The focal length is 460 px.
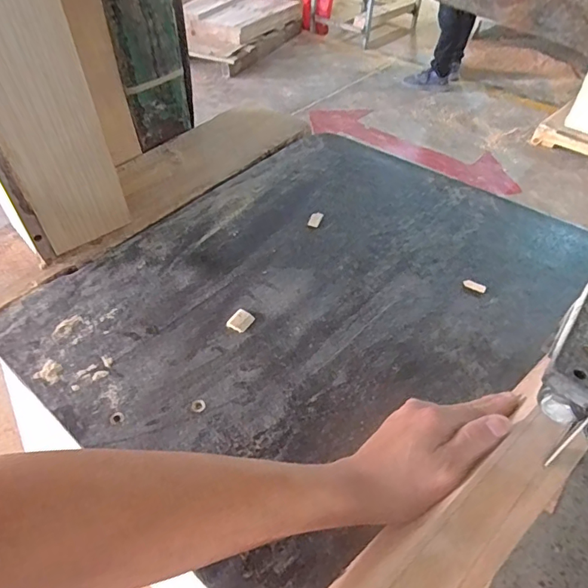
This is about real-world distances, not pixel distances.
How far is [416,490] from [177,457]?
148 mm

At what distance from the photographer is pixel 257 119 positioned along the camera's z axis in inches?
29.63

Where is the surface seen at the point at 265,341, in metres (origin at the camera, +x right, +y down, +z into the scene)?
(-0.028, 0.046, 0.446)

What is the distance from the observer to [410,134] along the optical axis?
2290 millimetres

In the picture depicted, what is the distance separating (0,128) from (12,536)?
1.257 feet

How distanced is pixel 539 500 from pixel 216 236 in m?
0.42

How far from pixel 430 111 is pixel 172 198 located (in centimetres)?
217.7

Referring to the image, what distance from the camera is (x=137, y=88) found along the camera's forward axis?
2.110ft

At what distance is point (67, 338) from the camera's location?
45.4 centimetres

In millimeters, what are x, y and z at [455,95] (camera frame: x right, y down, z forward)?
(878, -1080, 2529)

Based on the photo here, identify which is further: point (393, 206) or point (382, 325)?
point (393, 206)

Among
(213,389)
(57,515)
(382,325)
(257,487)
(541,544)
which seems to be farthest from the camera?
(382,325)

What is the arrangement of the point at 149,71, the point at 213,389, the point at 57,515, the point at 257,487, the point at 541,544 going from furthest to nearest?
1. the point at 149,71
2. the point at 213,389
3. the point at 541,544
4. the point at 257,487
5. the point at 57,515

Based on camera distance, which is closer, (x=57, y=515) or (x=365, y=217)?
(x=57, y=515)

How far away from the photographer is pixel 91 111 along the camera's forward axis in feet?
1.63

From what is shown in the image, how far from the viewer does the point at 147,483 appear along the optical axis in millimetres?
252

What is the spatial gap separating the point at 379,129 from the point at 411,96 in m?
0.40

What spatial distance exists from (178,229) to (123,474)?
0.37 metres

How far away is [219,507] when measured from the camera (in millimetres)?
265

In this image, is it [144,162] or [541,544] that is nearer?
[541,544]

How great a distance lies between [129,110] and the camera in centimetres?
65.5

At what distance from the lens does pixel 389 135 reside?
2.28m

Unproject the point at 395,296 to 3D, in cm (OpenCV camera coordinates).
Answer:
(10.6, 0.3, 48.3)
